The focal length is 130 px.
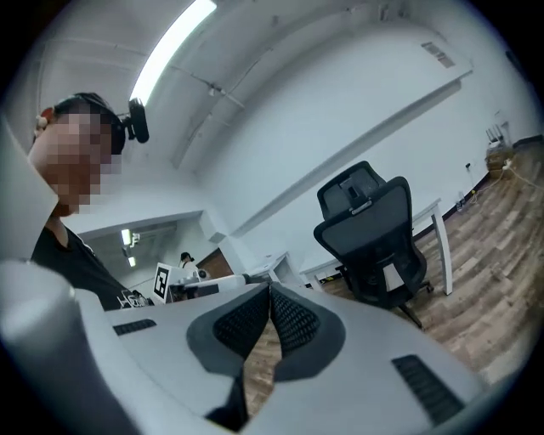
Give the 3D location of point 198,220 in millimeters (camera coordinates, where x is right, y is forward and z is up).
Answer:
(-1395, 2233, -64)

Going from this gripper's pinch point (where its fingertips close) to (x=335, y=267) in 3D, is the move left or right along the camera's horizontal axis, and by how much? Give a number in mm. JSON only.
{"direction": "right", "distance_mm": 387}

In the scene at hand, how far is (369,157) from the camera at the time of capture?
119.9cm

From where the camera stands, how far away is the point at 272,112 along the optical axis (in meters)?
1.45

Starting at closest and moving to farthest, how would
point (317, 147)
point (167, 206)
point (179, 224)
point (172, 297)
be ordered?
point (172, 297) < point (317, 147) < point (167, 206) < point (179, 224)

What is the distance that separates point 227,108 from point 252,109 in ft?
1.23

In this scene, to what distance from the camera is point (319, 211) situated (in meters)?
1.60

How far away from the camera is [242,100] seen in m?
1.51

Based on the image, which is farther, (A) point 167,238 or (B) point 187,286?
(A) point 167,238

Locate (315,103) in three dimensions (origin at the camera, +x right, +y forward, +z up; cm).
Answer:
(52.9, 121.2, 138.7)

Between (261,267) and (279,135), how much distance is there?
5.664 feet

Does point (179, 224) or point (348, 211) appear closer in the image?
point (348, 211)

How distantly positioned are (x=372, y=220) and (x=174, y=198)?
240.8 centimetres

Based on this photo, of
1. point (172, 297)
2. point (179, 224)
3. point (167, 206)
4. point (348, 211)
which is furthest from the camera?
point (179, 224)

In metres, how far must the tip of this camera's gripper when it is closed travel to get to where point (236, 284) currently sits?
0.07

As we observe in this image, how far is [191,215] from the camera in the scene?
203.4cm

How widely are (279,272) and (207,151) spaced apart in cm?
238.7

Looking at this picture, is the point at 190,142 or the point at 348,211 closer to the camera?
the point at 348,211

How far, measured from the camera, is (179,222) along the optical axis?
300.2cm

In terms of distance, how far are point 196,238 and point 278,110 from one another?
2.98m

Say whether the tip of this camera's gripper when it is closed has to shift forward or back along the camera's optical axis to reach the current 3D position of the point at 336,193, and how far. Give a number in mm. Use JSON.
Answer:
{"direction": "forward", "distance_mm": 428}

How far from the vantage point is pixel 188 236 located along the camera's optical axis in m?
2.91

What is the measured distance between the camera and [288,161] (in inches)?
59.71

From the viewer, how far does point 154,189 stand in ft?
5.01

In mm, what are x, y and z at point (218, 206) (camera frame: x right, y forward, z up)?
(-956, 2158, 180)

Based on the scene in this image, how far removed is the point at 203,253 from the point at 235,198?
170.3 cm

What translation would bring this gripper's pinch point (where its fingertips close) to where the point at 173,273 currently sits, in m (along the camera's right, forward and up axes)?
(-0.157, 0.066, -0.042)
